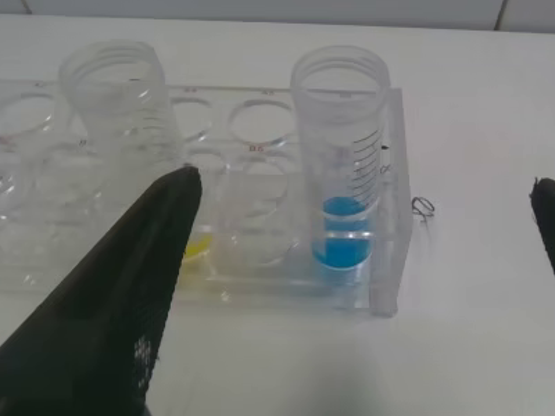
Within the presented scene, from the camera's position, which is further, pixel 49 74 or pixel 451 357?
pixel 49 74

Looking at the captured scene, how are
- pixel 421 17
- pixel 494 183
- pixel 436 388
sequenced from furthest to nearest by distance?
pixel 421 17, pixel 494 183, pixel 436 388

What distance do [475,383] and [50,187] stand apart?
0.247 meters

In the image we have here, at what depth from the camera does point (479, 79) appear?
323 millimetres

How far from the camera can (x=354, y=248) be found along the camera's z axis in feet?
0.624

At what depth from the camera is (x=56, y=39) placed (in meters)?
0.395

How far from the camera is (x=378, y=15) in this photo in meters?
0.368

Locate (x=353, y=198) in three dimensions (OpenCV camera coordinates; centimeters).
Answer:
(2.9, -0.3, 16.7)

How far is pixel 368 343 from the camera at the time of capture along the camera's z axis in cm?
21.0

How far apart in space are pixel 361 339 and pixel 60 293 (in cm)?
15.6

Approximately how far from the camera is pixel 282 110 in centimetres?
31.9

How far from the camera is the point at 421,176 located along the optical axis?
269 mm

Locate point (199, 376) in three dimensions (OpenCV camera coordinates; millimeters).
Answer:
(-35, 76, 209)

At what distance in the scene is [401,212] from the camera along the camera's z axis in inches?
9.99

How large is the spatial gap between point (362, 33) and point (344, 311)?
24.9cm

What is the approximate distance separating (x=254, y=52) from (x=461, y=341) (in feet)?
0.877

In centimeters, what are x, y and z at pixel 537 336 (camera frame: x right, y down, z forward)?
(12.5, 6.2, 20.2)

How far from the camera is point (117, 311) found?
81mm

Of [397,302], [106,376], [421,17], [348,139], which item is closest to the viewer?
[106,376]

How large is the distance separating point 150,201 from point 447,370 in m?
0.160

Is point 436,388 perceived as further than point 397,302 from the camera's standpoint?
No

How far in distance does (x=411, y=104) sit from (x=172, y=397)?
0.236 meters

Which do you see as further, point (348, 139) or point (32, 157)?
point (32, 157)
